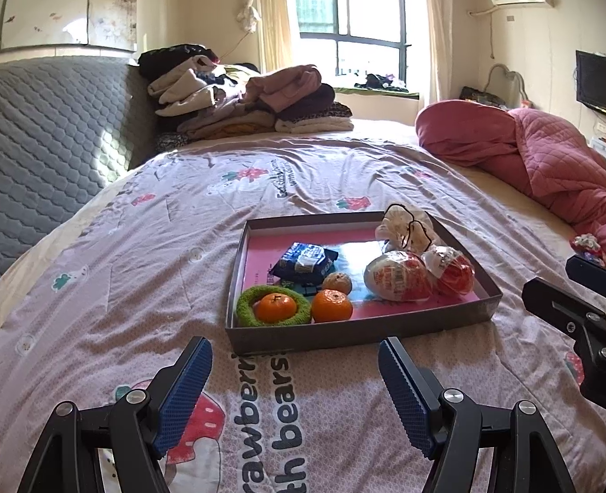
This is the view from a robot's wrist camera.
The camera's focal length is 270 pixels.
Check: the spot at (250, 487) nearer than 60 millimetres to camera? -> No.
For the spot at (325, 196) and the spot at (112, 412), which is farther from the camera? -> spot at (325, 196)
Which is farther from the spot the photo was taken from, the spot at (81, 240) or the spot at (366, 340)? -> spot at (81, 240)
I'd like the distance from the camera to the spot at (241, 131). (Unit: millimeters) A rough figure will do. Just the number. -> 1229
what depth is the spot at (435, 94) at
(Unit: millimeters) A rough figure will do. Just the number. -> 2391
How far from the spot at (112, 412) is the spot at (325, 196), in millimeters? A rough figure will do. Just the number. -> 539
